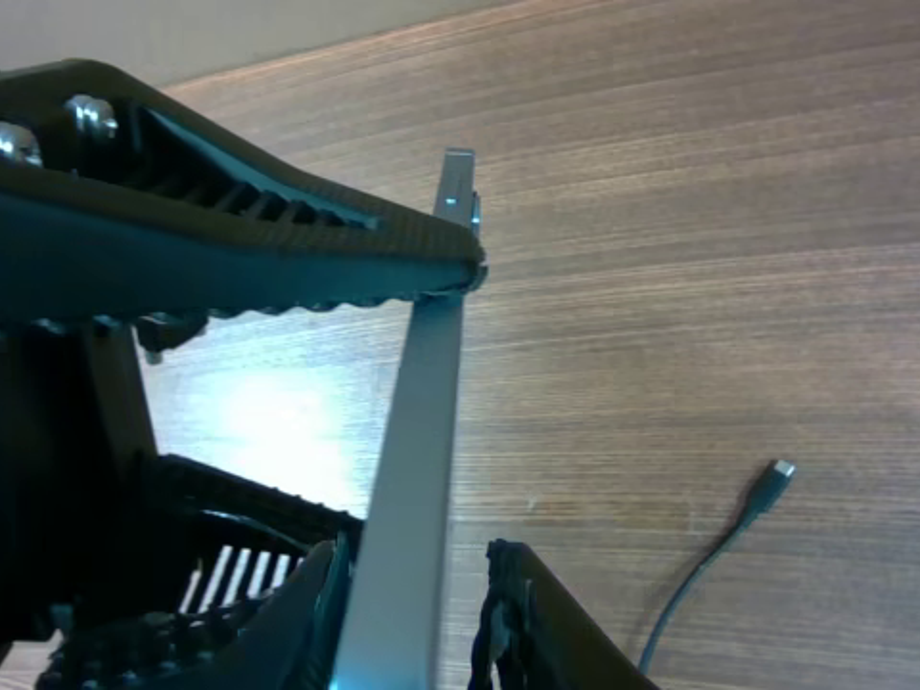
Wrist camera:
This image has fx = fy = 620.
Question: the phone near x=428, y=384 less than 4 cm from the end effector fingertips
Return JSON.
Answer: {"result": true}

